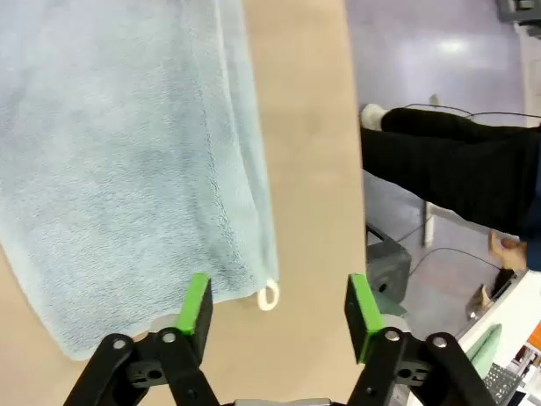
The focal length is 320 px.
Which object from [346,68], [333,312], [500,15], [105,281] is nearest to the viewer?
[105,281]

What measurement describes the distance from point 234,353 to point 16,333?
0.577ft

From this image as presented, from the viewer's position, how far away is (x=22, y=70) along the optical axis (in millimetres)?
129

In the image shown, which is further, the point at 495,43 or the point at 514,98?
the point at 514,98

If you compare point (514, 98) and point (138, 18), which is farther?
point (514, 98)

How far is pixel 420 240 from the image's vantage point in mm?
1741

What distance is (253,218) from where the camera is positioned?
0.718ft

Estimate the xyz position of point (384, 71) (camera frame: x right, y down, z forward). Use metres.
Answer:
(0.523, -0.606, 1.319)

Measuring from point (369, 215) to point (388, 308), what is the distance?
0.623m

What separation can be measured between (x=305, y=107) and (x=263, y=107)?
1.28 inches

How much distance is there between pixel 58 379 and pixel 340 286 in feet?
0.837

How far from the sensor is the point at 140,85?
0.539 ft

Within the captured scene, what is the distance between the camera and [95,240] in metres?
0.175

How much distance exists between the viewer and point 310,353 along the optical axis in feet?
0.937

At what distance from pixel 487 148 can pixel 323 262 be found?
63.9cm

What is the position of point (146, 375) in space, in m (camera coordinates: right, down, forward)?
(-0.041, 0.057, 0.089)

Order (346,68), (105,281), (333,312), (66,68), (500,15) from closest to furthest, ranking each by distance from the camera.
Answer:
1. (66,68)
2. (105,281)
3. (346,68)
4. (333,312)
5. (500,15)

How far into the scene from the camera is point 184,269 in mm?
206

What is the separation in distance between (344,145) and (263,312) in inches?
5.78

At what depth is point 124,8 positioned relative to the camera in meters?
0.146

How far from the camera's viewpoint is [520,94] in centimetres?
204.0

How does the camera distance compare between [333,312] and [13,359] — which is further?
[333,312]

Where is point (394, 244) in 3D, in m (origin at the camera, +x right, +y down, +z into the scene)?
(0.447, 0.149, 1.082)
